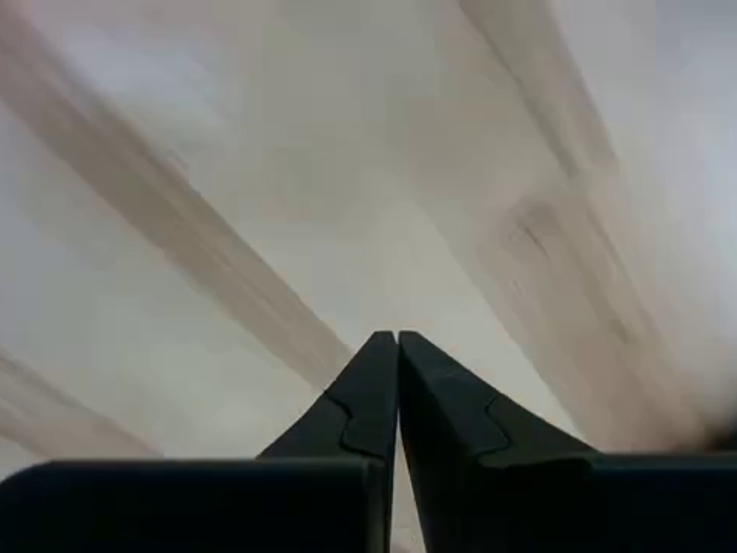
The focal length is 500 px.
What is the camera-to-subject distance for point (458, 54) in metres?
0.130

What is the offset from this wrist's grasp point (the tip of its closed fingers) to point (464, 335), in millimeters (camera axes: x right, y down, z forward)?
(24, 1, 60)

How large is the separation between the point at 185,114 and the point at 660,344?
0.182 m

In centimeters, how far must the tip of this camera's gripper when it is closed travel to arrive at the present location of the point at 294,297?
5.4

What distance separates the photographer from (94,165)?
0.124 metres

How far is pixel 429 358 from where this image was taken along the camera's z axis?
90 millimetres

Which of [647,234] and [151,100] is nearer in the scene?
[151,100]

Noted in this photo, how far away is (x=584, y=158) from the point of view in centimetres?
15.0

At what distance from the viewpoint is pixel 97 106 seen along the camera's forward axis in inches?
4.69

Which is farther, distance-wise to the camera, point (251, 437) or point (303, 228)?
point (251, 437)

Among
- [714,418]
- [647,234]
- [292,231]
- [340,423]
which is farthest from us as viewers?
[714,418]

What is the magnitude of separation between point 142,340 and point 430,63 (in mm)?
113

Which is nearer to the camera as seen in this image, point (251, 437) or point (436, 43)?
point (436, 43)

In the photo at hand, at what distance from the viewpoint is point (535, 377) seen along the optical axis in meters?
0.183

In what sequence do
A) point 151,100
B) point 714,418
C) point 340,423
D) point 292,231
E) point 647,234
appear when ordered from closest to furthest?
point 340,423 → point 151,100 → point 292,231 → point 647,234 → point 714,418

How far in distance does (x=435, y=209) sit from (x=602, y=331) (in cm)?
8.2

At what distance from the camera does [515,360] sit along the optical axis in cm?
17.8

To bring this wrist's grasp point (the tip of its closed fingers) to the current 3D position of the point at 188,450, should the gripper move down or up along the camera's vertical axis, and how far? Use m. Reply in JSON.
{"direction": "down", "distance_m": 0.041}

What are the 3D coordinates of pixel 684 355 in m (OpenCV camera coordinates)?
(0.122, 0.031, 0.193)

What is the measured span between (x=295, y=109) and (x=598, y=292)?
0.118 m

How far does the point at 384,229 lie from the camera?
0.484 ft

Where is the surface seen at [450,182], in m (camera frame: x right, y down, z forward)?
(0.024, -0.027, 0.145)

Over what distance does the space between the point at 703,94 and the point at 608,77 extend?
3.3cm

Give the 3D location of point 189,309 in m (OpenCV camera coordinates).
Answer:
(-0.053, 0.010, 0.146)

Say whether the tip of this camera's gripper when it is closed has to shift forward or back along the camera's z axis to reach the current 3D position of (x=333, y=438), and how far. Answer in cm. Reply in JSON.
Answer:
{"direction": "back", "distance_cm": 4.8}

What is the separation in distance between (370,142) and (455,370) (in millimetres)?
75

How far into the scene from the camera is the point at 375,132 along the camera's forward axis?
135 millimetres
